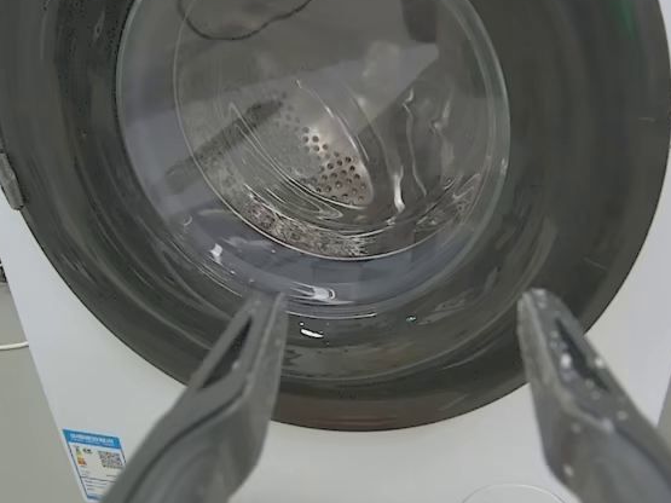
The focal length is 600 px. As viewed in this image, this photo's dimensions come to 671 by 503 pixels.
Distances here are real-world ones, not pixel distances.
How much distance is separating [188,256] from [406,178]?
7.80 inches

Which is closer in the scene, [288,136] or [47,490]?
[288,136]

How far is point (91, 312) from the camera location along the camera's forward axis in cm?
57.7

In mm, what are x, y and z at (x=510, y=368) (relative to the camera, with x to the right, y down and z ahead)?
(136, 91, 450)

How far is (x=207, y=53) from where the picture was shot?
1.544 feet

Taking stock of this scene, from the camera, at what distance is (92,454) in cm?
68.2

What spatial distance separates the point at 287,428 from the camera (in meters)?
0.597

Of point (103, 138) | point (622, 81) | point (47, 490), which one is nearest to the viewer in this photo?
point (622, 81)

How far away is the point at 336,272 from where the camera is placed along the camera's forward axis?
524 mm

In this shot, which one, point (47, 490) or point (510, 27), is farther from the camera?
point (47, 490)

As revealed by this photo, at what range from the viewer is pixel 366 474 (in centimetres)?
60.7

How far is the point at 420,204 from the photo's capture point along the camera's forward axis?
49.2 centimetres

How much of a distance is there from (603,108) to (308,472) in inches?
18.16

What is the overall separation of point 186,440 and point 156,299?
462mm

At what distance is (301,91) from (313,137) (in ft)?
0.124

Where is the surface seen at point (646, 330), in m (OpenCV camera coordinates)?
(0.253, 0.064, 0.460)

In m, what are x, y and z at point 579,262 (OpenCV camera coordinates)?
(0.171, 0.007, 0.402)

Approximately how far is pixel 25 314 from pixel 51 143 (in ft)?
0.664

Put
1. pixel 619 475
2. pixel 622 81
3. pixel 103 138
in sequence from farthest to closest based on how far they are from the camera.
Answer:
pixel 103 138
pixel 622 81
pixel 619 475

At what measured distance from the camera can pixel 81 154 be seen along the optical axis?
0.487 metres

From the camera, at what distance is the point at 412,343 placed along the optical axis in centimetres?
48.2

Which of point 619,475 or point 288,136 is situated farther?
point 288,136

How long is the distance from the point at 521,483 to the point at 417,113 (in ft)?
1.236
